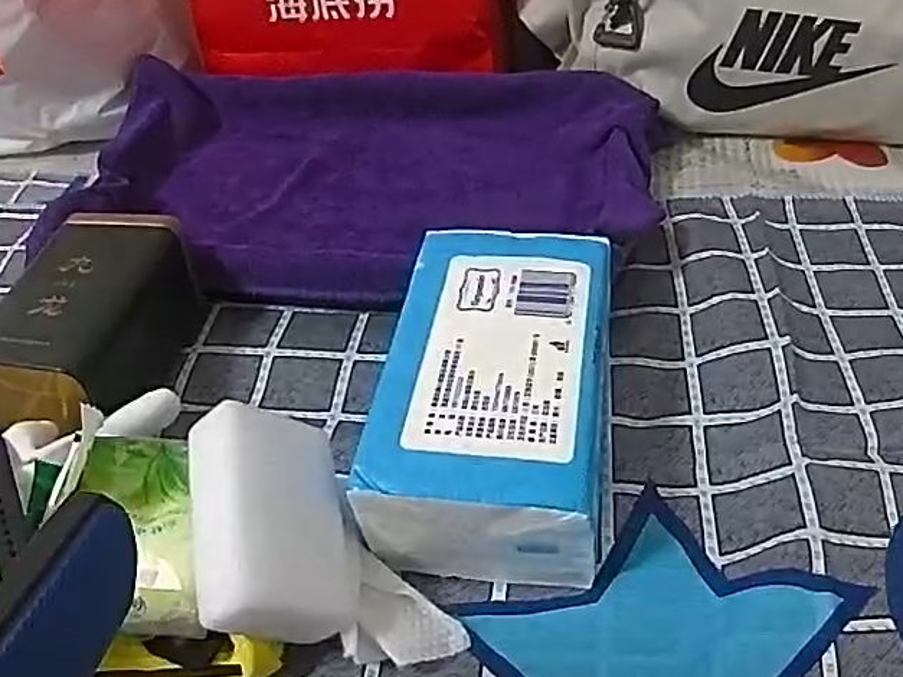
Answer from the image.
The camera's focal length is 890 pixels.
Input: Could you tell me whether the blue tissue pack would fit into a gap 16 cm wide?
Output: Yes
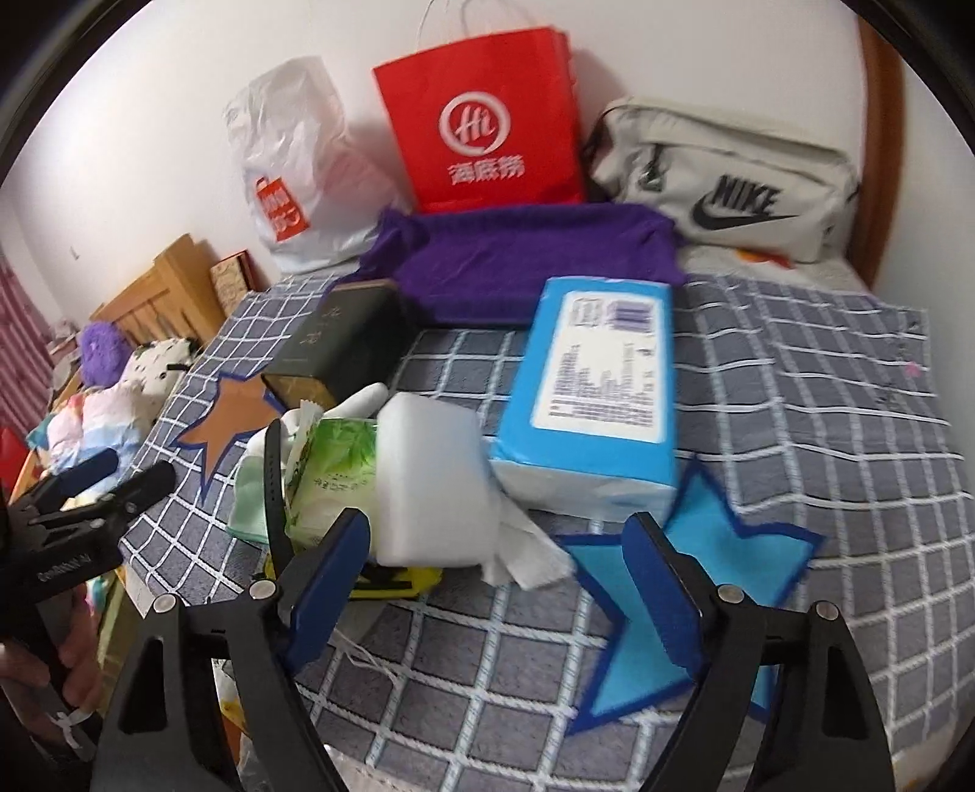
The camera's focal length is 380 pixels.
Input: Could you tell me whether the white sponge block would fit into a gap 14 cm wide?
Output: Yes
